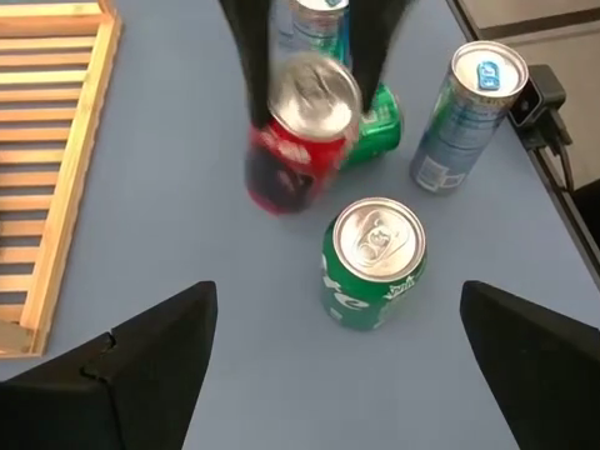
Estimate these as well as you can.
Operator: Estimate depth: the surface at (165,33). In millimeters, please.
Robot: 490
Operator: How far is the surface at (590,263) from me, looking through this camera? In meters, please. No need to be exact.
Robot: 0.35
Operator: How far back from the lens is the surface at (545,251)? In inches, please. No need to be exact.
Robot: 14
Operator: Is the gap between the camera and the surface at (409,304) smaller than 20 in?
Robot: Yep
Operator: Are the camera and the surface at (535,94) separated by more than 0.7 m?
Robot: Nope
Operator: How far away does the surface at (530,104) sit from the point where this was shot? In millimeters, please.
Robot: 386
